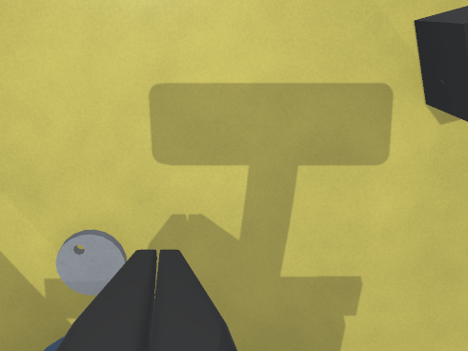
Operator: Along the gripper's forward direction, how far do the fingertips have left to the cube near x=464, y=60? Roughly is fine.
Robot: about 4 cm
Operator: For the key near x=90, y=260, what's the left/right correction for the gripper? Roughly is fine.
Robot: left: 3 cm
Operator: How far is the cube near x=464, y=60 laterally from where the fingertips are? Roughly is fine.
Robot: right: 8 cm
Operator: Compute the distance along the gripper's forward axis from the finger tips to the key near x=90, y=260. Roughly is fine.
Robot: about 3 cm
